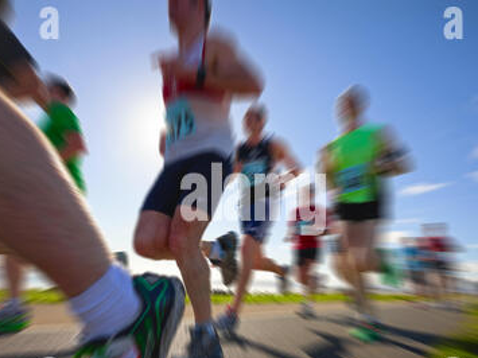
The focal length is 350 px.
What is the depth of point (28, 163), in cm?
40.4
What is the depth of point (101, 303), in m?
0.47
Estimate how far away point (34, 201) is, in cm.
40.4
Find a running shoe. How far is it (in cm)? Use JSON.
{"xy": [136, 347], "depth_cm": 51.0}
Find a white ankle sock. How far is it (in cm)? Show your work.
Location: (108, 306)
Edges: (82, 341), (129, 276)
Size in the image = √((129 − 82)² + (341 − 276)²) = 80 px
Physical size ≈ 11.1 cm
Distance = focal length × physical size ÷ size in the image = 350 × 11.1 ÷ 80 = 48.6 cm
